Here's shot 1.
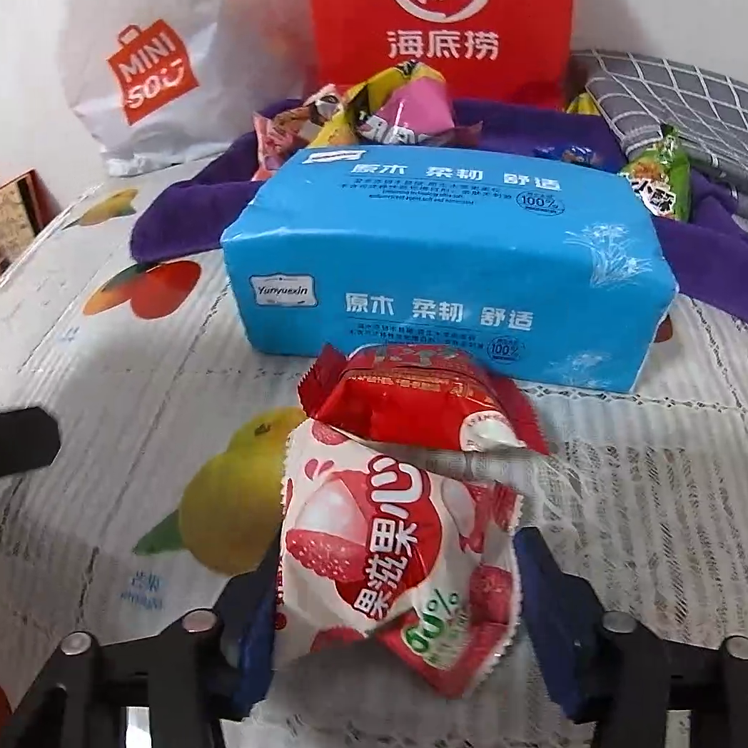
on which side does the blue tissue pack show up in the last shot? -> Right
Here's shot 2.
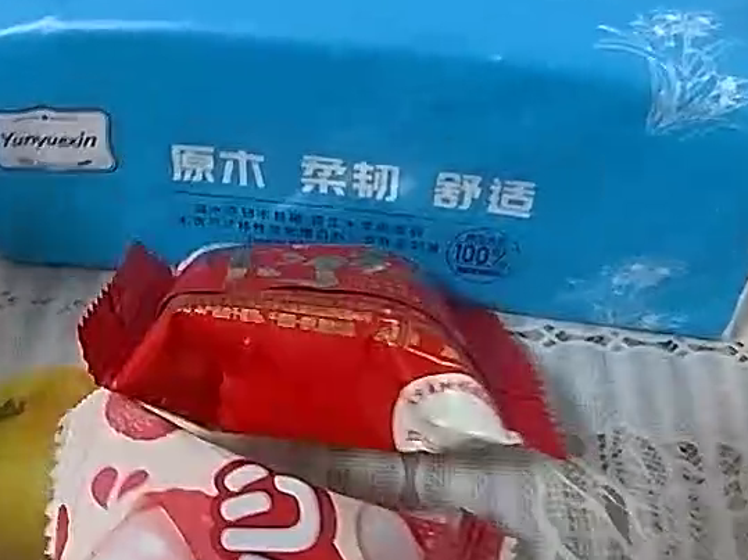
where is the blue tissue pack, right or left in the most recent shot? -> Right
